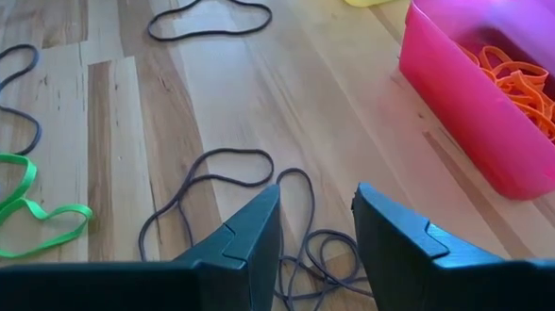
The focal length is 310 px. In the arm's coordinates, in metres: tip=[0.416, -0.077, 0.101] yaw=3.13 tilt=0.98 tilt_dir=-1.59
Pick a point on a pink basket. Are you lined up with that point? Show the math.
Pink basket: pixel (500, 12)
Spot straight below the gripper: (306, 271)
Error right in the picture ≈ 0.196 m
Error up in the picture ≈ 0.234 m
Picture right, in the arm's axes = (cos(yaw), sin(yaw)) = (cos(3.13), sin(3.13)) = (-1.000, 0.012)
Picture up, in the arm's axes = (-sin(yaw), cos(yaw)) = (-0.012, -1.000)
Move = error right × picture right + error up × picture up = 0.196 × (-1.000, 0.012) + 0.234 × (-0.012, -1.000) = (-0.199, -0.232) m
Target = tip + move = (0.416, -0.077) + (-0.199, -0.232) = (0.217, -0.309) m
Length of the move = √((-0.199)² + (-0.232)²) = 0.306 m
Lined up (within 0.02 m)? 0.306 ≥ 0.02, so no
